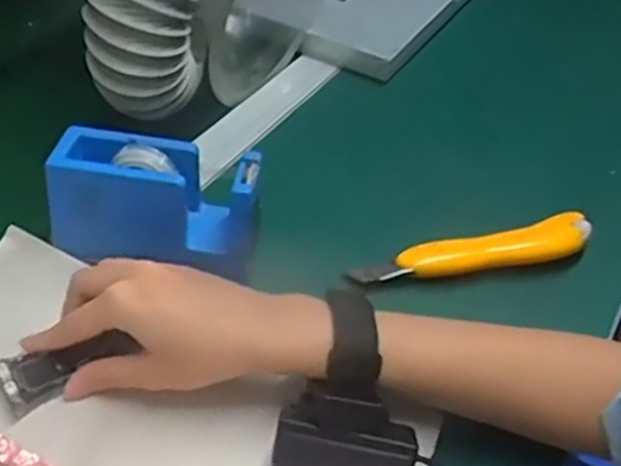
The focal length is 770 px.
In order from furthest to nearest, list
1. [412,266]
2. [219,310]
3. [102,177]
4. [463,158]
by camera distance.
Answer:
[463,158] → [412,266] → [102,177] → [219,310]

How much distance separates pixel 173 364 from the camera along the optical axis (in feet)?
1.317

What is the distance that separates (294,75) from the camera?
0.779 metres

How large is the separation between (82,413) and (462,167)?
1.458 metres

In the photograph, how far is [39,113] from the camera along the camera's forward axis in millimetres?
770

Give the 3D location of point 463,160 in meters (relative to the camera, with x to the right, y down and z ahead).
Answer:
(0.349, -0.166, 1.770)

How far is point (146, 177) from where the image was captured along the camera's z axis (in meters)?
0.463

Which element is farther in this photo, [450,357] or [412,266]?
[412,266]

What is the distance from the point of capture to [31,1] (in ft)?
2.436

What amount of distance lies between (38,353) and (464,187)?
4.909ft

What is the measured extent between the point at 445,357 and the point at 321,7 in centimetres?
44.0

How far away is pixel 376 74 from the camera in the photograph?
69.2cm

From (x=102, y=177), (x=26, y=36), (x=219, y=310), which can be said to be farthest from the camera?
(x=26, y=36)

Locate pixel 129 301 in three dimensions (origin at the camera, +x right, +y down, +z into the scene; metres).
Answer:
(-0.094, 0.035, 0.395)

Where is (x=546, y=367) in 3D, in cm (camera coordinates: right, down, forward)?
(12.2, 6.9, 40.3)

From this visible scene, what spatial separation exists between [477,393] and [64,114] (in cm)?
53.0

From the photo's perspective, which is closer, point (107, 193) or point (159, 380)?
point (159, 380)

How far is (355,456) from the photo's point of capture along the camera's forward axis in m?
0.382

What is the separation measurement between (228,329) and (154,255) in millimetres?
124

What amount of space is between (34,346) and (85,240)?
0.086 meters

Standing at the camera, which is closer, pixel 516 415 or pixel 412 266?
pixel 516 415

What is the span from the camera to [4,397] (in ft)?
1.354

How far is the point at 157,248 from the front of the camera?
49.7 cm
